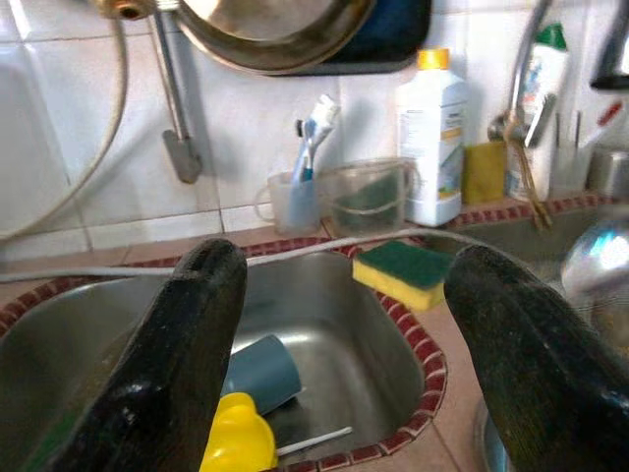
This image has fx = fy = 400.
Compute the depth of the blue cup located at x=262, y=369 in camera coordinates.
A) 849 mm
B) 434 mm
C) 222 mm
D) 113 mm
B)
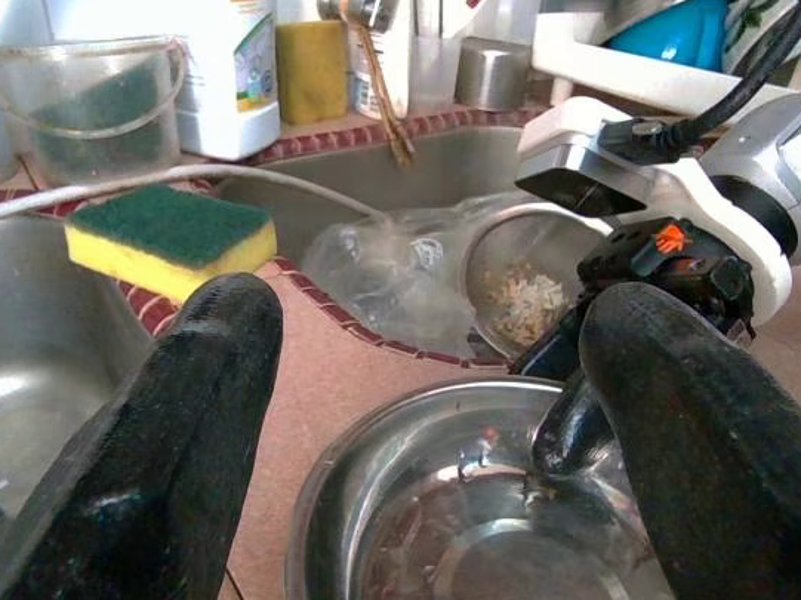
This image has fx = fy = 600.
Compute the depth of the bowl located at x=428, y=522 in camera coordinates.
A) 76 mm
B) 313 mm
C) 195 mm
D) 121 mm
C)
